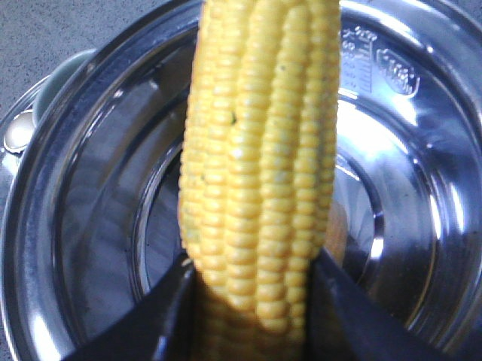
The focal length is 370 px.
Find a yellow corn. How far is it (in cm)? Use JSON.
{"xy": [258, 156], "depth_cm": 9.0}
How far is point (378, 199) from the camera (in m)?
0.221
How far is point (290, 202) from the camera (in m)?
0.091
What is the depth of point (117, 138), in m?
0.223
